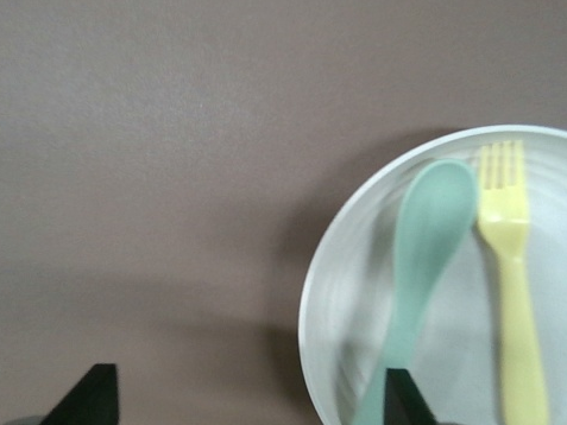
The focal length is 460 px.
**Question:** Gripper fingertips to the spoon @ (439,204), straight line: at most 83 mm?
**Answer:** No.

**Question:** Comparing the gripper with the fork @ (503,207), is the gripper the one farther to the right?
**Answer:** No.

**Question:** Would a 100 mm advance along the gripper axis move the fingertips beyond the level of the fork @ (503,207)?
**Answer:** Yes.

